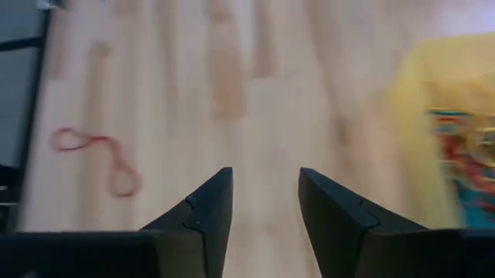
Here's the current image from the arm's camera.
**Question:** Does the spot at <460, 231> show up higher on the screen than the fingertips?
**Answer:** No

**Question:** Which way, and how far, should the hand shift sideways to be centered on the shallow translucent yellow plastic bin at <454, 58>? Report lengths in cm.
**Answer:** Right: 19.8 cm

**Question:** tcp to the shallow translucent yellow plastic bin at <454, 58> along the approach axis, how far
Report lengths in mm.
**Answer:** 168 mm

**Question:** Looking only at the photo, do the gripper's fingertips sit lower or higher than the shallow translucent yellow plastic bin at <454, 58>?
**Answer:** Lower

